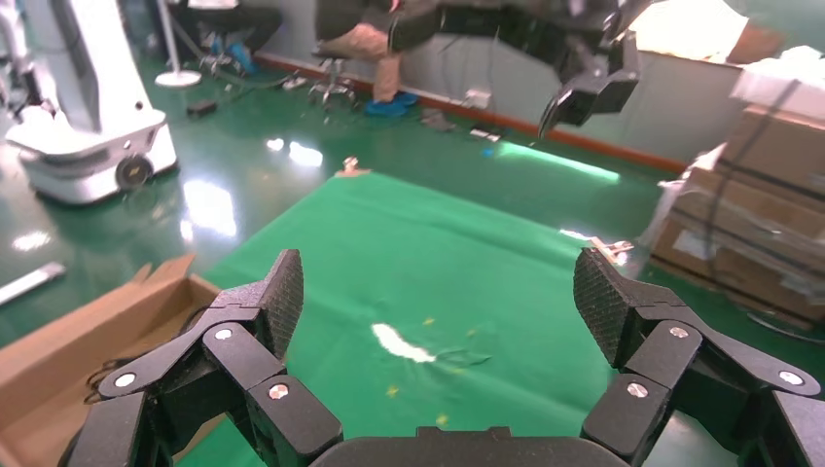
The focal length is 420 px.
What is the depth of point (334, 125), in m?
3.12
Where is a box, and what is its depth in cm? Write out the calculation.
Pixel: (780, 164)
Opposite edges: (769, 191), (799, 116)
Apparent size = √((799 - 769)² + (191 - 116)²) = 81 px
Real size ≈ 27.4 cm
Distance from the camera = focal length × real size / apparent size = 420 × 27.4 / 81 = 142.1 cm
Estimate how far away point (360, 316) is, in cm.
61.0
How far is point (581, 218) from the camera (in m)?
2.31
